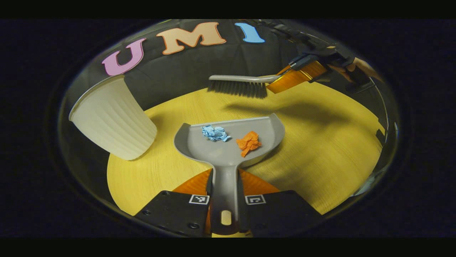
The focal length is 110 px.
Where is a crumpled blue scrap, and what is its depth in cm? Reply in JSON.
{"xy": [214, 132], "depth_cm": 20.5}
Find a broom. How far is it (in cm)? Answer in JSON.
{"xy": [238, 83], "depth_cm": 20.6}
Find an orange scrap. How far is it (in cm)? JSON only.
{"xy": [248, 141], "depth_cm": 17.8}
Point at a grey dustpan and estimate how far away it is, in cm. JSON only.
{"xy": [228, 146], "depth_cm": 19.0}
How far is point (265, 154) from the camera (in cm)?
13.9
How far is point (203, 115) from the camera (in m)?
0.292
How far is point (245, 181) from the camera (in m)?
0.103
